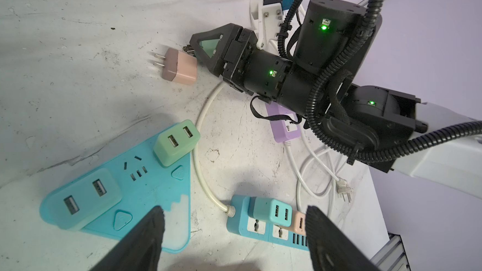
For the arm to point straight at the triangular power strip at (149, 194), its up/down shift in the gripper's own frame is 7.3 centimetres down.
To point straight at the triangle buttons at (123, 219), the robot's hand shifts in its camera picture down.
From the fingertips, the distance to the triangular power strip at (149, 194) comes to 14.2 centimetres.
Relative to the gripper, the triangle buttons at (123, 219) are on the left.
